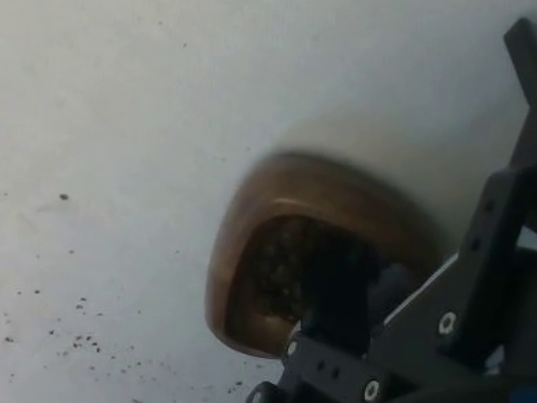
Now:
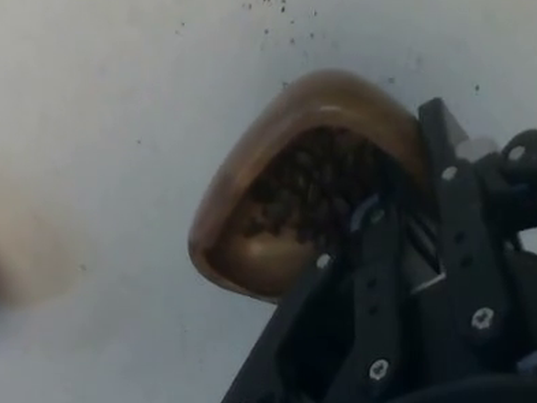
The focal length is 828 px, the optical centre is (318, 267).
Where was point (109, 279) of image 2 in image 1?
out of view
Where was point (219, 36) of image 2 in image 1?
[51, 378]
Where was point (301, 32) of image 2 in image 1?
[127, 362]
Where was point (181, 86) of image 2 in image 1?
out of view
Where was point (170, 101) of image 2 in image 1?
out of view
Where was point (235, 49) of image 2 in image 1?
[73, 384]
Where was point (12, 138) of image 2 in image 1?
out of view
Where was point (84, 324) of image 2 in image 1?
out of view
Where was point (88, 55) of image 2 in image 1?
out of view
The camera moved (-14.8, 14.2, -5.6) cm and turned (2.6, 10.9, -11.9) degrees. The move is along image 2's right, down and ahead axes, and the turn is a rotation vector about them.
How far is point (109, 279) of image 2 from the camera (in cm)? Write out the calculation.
Same point in image 1: out of view, so can't triangulate
Depth by eye ≈ 50.8 cm
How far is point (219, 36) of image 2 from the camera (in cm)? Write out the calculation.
Same point in image 1: (51, 378)
Lens distortion: small
With the camera's turn undone = (51, 378) rotated by (-2.6, -10.9, 11.9) degrees = (-162, 347)
Parallax in x = -162 - 219 = -381 px
Pixels from centre = -162 - 318 = -480 px
Depth = (focal length * move right - pixels from centre * move ahead) / parallax = (828 * (-14.8) - (-480) * (-5.6)) / (-381) = (-12254.4 - 2688) / (-381) = -14942.4 / (-381) = 39.2 cm
